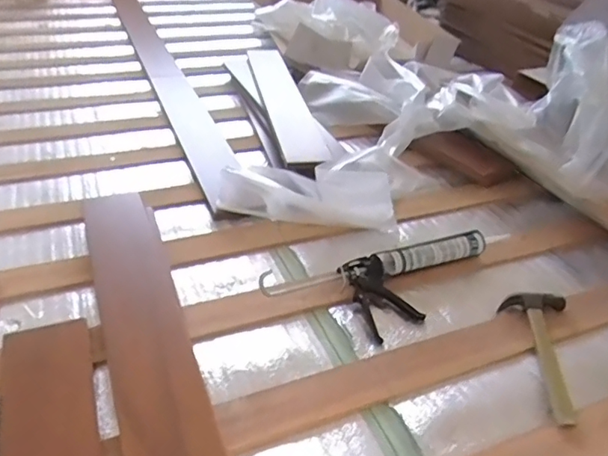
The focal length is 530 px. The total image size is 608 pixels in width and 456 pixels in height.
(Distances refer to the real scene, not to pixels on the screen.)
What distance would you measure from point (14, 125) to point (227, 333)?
1122 millimetres

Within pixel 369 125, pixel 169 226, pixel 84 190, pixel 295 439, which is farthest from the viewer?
pixel 369 125

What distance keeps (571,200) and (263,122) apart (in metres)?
0.900

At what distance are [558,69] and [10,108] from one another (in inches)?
68.99

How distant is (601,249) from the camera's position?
122.1 cm

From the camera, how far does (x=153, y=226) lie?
1151mm

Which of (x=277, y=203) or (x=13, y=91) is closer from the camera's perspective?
(x=277, y=203)

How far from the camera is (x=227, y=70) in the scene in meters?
2.004

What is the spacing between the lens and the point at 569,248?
1.227m

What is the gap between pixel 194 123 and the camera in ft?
5.269

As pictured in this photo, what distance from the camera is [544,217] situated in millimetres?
1334

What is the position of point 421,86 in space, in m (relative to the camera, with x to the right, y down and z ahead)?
(0.363, -0.438, 1.628)

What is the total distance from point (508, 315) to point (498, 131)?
649mm

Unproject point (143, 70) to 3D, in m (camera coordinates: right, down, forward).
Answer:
(-0.632, -0.619, 2.070)

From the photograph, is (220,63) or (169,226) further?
(220,63)

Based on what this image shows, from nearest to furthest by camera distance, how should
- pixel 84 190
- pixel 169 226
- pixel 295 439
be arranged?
1. pixel 295 439
2. pixel 169 226
3. pixel 84 190

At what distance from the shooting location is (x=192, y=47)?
2.320m

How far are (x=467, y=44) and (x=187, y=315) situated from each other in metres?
2.288

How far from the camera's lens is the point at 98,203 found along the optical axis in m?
1.178

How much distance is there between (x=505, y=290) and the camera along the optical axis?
1.109m

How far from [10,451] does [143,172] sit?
84.8 centimetres

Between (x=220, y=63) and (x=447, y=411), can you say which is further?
(x=220, y=63)

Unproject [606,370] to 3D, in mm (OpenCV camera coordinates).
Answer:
(538, 254, 939)
